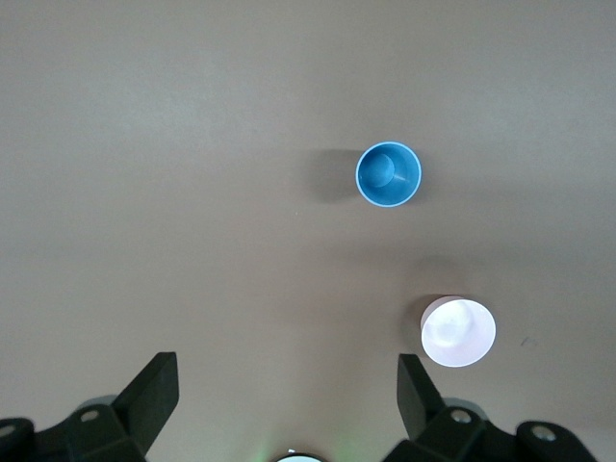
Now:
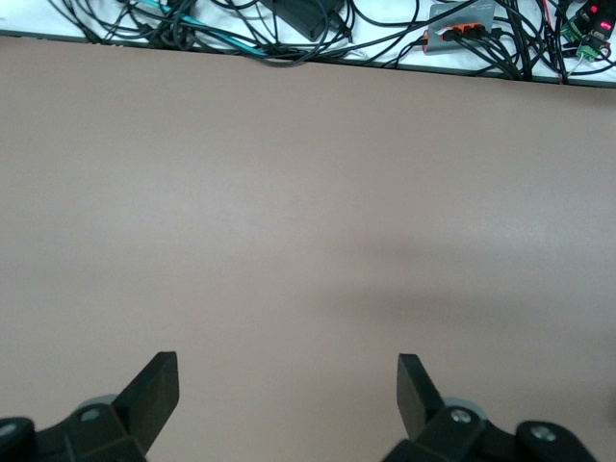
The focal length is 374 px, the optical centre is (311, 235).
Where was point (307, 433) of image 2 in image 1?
[292, 275]
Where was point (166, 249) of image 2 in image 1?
[133, 101]
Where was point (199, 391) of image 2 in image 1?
[186, 242]
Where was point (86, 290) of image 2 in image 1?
[58, 149]
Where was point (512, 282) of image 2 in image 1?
[491, 115]
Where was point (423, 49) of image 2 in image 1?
out of view
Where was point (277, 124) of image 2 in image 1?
out of view
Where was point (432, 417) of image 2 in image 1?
on the gripper
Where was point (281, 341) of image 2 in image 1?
[261, 188]
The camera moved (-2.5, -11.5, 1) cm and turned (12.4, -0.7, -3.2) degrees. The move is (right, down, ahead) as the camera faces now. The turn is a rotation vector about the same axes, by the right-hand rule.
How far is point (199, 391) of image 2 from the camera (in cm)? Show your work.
Same point in image 1: (186, 242)
Lens distortion: small
Corrected for the turn = (186, 242) rotated by (-12.4, 0.7, 3.2) degrees = (185, 317)
Shift in y = 317 − 391 = -74 px
Pixels from centre = 317 − 235 = 82 px
Depth = (focal length × move down − pixels from centre × move ahead) / shift = (374 × (-11.5) − 82 × 1) / (-74) = (-4301 − 82) / (-74) = -4383 / (-74) = 59.2 cm
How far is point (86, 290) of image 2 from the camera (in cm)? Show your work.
Same point in image 1: (58, 149)
Lens distortion: small
Corrected for the turn = (58, 149) rotated by (-12.4, 0.7, 3.2) degrees = (75, 218)
Shift in y = 218 − 290 = -72 px
Pixels from centre = 218 − 235 = -17 px
Depth = (focal length × move down − pixels from centre × move ahead) / shift = (374 × (-11.5) − (-17) × 1) / (-72) = (-4301 − (-17)) / (-72) = -4284 / (-72) = 59.5 cm
